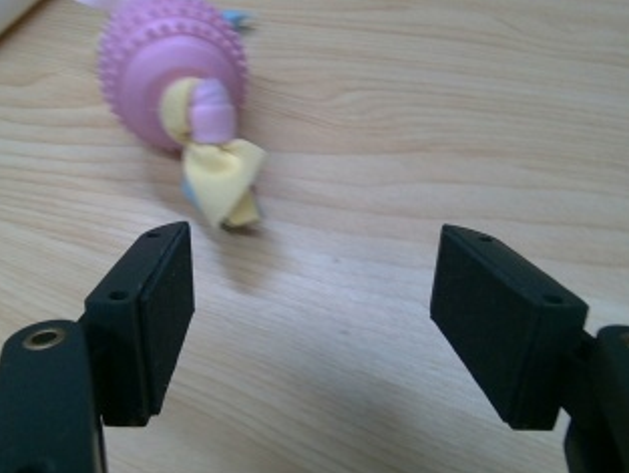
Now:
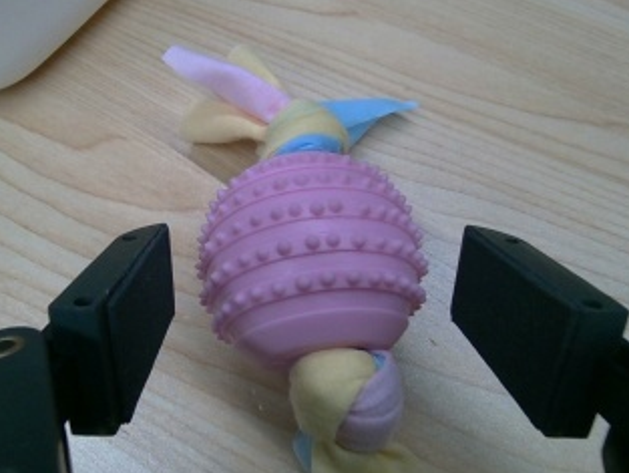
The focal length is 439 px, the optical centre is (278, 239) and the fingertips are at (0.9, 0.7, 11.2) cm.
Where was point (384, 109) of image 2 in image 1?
[232, 16]
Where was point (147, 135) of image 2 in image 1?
[71, 69]
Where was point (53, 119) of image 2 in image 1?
[1, 73]
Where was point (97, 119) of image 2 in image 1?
[34, 67]
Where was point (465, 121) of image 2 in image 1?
[295, 22]
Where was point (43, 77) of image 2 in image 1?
out of view
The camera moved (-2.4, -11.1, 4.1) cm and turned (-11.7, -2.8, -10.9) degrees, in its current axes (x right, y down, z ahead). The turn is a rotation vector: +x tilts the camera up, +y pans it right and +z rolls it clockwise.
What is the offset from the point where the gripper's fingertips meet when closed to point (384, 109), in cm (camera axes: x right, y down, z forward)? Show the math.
Same point in image 1: (232, 16)
Lens distortion: small
Without the rotation = (232, 16) rotated by (11.7, 2.8, 10.9) degrees = (307, -114)
Shift in y = -114 - 109 = -223 px
Pixels from centre = -114 - 239 = -353 px
Depth = (focal length × move down - pixels from centre × move ahead) / shift = (439 × (-11.1) - (-353) × 4.1) / (-223) = (-4872.9 - (-1447.3)) / (-223) = -3425.6 / (-223) = 15.4 cm
Right of the camera = (x - centre x) × depth / focal length = (384 - 278) × 15.4 / 439 = 3.7 cm
Down from the camera = (y - centre y) × depth / focal length = (109 - 239) × 15.4 / 439 = -4.6 cm
From the fingertips = (right, down, depth) - fingertips = (3.7, -4.6, 15.4) - (0.9, 0.7, 11.2) = (2.8, -5.3, 4.2) cm
Is that point where the fingertips would close? no
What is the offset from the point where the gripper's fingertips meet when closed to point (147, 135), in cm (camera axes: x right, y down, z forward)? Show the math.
Same point in image 1: (71, 69)
Lens distortion: small
Without the rotation = (71, 69) rotated by (11.7, 2.8, 10.9) degrees = (122, -79)
Shift in y = -79 - 135 = -214 px
Pixels from centre = -79 - 239 = -318 px
Depth = (focal length × move down - pixels from centre × move ahead) / shift = (439 × (-11.1) - (-318) × 4.1) / (-214) = (-4872.9 - (-1303.8)) / (-214) = -3569.1 / (-214) = 16.7 cm
Right of the camera = (x - centre x) × depth / focal length = (147 - 278) × 16.7 / 439 = -5.0 cm
Down from the camera = (y - centre y) × depth / focal length = (135 - 239) × 16.7 / 439 = -4.0 cm
From the fingertips = (right, down, depth) - fingertips = (-5.0, -4.0, 16.7) - (0.9, 0.7, 11.2) = (-5.9, -4.7, 5.5) cm
Is that point where the fingertips would close? no
